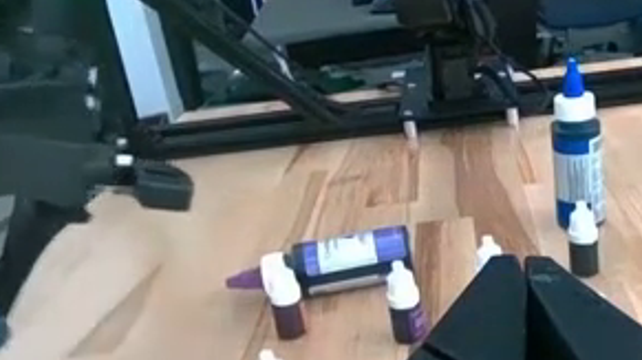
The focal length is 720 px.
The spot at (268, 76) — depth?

76.9 cm

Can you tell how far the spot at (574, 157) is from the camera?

46.9 cm

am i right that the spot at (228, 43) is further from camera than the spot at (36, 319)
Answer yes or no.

Yes

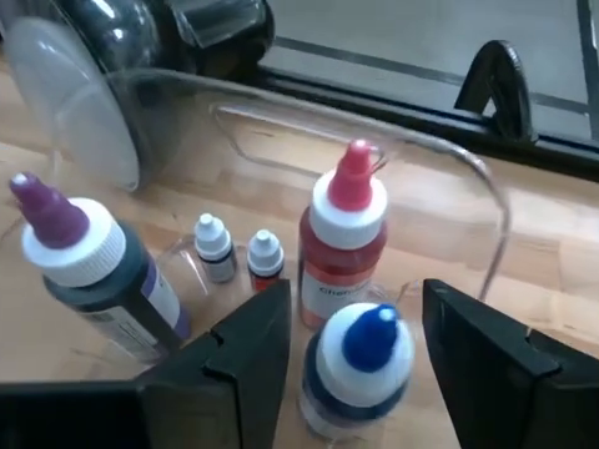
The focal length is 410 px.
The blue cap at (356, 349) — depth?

10.9 cm

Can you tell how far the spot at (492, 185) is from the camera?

27.8 cm

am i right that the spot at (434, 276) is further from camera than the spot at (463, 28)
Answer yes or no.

No

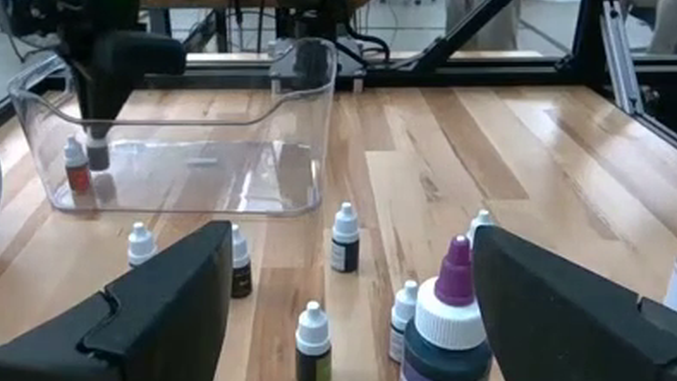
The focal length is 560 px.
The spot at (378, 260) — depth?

39.7 cm

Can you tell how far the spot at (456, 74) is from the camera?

75.5 cm

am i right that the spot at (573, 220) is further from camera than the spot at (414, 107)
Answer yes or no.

No

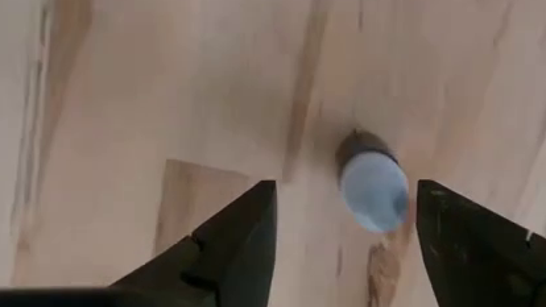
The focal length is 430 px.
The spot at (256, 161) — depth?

15.0 cm

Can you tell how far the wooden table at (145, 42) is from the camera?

14.4 cm

